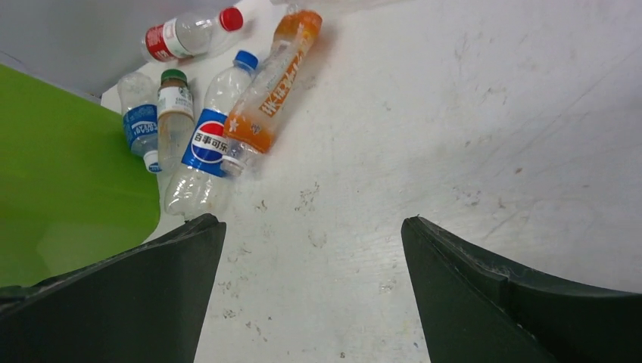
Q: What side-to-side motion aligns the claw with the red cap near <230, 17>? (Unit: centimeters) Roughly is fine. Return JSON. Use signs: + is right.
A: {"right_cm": -12}
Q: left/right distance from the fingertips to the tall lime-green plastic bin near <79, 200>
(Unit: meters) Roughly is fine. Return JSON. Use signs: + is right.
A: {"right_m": -0.31}
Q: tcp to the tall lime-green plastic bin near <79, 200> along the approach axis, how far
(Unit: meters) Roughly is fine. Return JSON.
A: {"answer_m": 0.17}
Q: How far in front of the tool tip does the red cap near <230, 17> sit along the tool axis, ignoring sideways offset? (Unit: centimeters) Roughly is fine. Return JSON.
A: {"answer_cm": 39}
